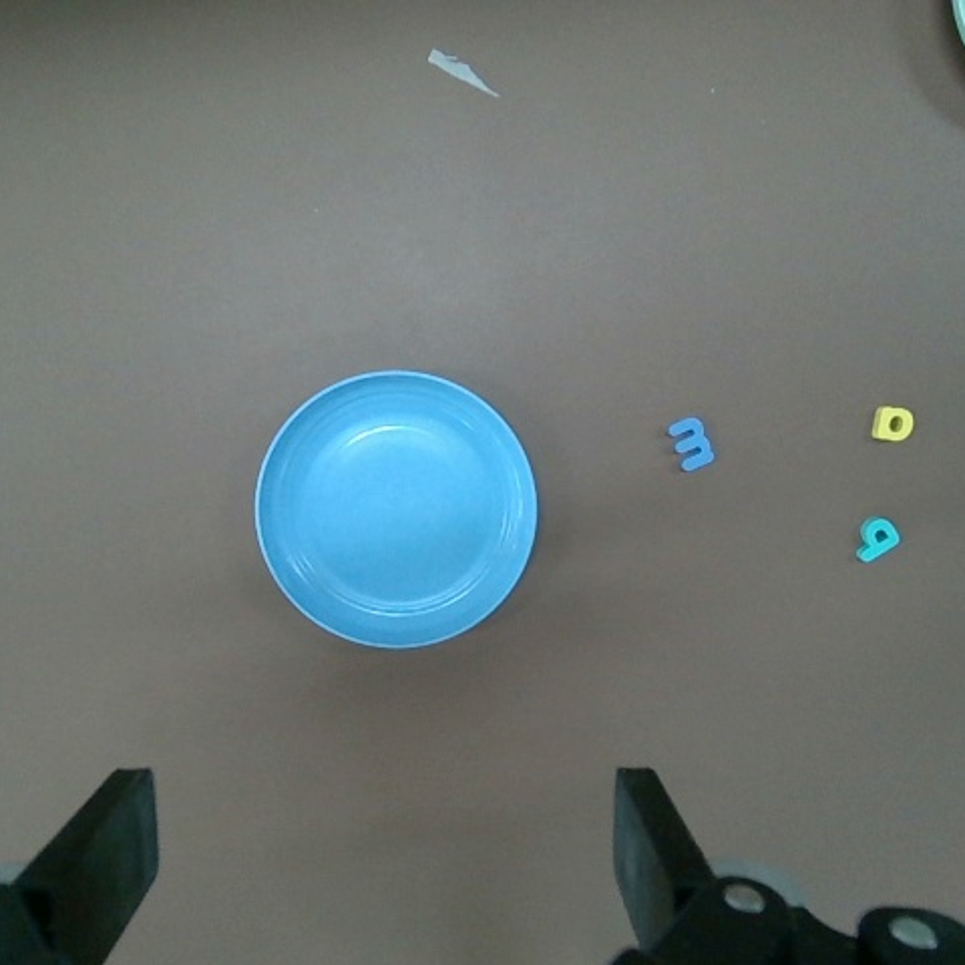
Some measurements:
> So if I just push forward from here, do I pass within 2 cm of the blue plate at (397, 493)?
nope
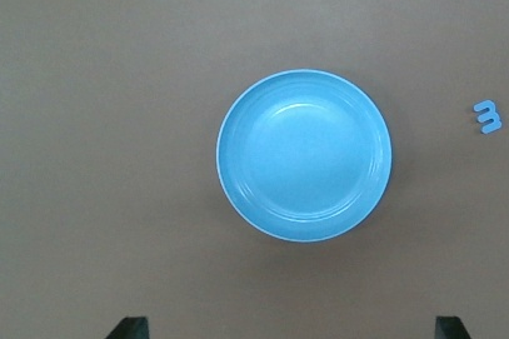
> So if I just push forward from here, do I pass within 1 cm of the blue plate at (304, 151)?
nope
